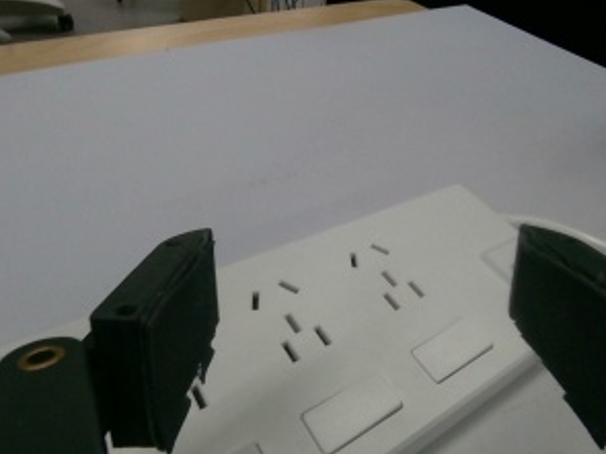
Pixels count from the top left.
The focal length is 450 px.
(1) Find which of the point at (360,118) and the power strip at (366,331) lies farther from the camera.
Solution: the point at (360,118)
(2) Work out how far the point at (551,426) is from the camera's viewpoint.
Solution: 161 mm
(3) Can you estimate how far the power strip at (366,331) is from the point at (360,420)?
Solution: 32 mm
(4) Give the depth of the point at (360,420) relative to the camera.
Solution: 131 mm
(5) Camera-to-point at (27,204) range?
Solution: 213 mm
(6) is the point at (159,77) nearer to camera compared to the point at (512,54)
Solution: yes
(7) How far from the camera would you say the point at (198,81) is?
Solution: 321 mm
